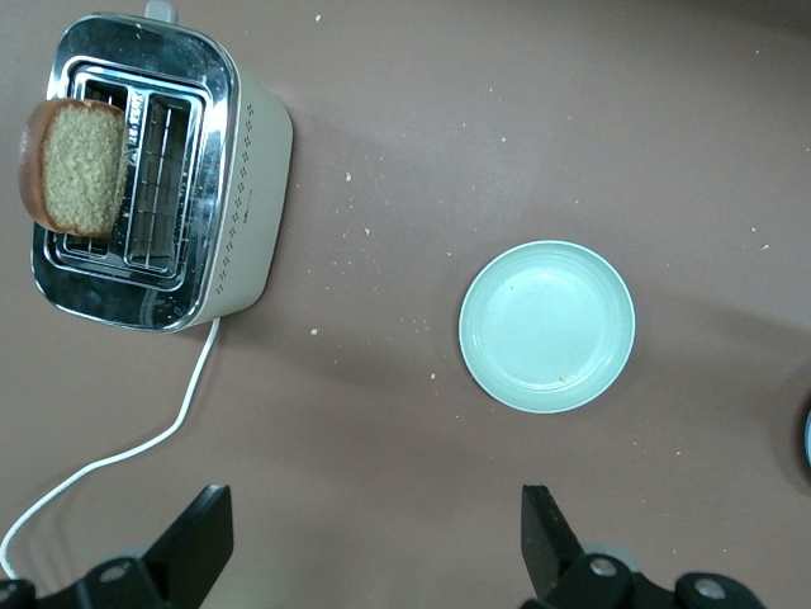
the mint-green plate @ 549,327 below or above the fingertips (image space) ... above
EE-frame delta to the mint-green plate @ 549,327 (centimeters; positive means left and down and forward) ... [-17, -1, 41]
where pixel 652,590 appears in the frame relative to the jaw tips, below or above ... below
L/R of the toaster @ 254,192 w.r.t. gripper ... left
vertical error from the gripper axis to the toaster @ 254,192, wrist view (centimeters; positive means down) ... -15
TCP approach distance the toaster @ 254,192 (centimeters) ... 31
